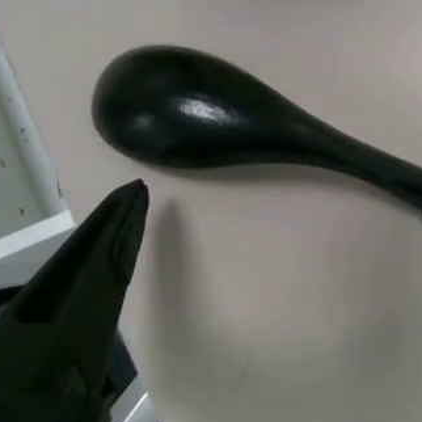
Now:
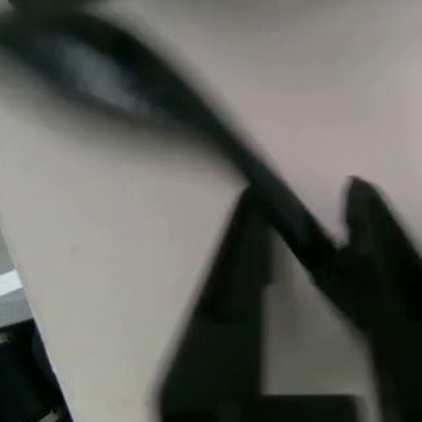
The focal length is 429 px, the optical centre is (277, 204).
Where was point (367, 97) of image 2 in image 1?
[343, 18]
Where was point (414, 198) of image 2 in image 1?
[383, 99]
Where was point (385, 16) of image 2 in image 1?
out of view
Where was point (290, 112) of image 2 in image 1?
[279, 30]
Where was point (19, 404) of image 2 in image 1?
hidden
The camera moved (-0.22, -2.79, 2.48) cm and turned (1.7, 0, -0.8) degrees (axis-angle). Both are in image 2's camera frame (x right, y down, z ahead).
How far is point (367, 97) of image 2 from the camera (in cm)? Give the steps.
Same point in image 1: (343, 18)
Lens distortion: small
Corrected for the turn = (343, 18) rotated by (-1.7, 0, 0.8) degrees = (345, 34)
Parallax in y = 34 − 97 = -63 px
Pixels from centre = 34 − 204 = -170 px
Depth = (focal length × move down − pixels from centre × move ahead) ÷ parallax = (429 × (-2.79) − (-170) × 2.48) ÷ (-63) = (-1196.91 − (-421.6)) ÷ (-63) = -775.31 ÷ (-63) = 12.3 cm
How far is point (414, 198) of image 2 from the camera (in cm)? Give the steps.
Same point in image 1: (383, 99)
Lens distortion: small
Corrected for the turn = (383, 99) rotated by (-1.7, 0, 0.8) degrees = (384, 114)
Parallax in y = 114 − 198 = -84 px
Pixels from centre = 114 − 204 = -90 px
Depth = (focal length × move down − pixels from centre × move ahead) ÷ parallax = (429 × (-2.79) − (-90) × 2.48) ÷ (-84) = (-1196.91 − (-223.2)) ÷ (-84) = -973.71 ÷ (-84) = 11.6 cm
